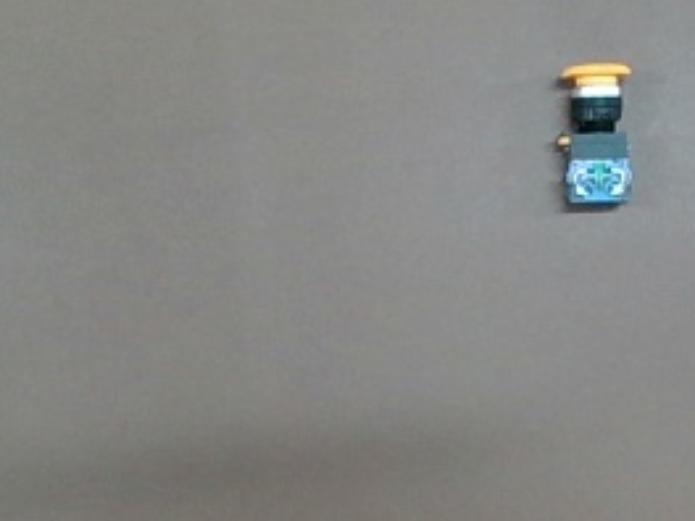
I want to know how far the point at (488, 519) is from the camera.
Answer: 60.6 cm.
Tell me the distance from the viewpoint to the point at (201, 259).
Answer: 63.1 cm.
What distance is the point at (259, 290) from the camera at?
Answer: 62.6 cm.
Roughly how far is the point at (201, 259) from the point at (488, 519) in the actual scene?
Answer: 23.4 cm.
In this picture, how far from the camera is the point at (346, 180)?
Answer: 61.9 cm.
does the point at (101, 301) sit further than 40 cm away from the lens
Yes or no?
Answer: Yes.
